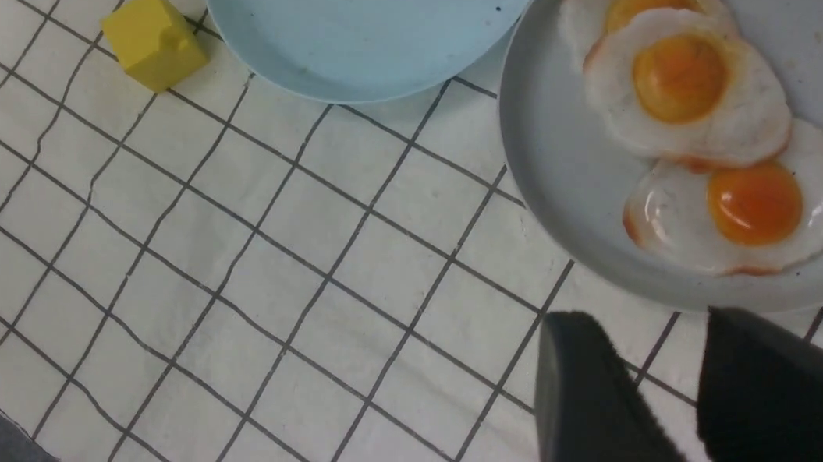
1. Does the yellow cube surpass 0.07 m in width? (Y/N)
N
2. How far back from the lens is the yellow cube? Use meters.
Around 0.368 m
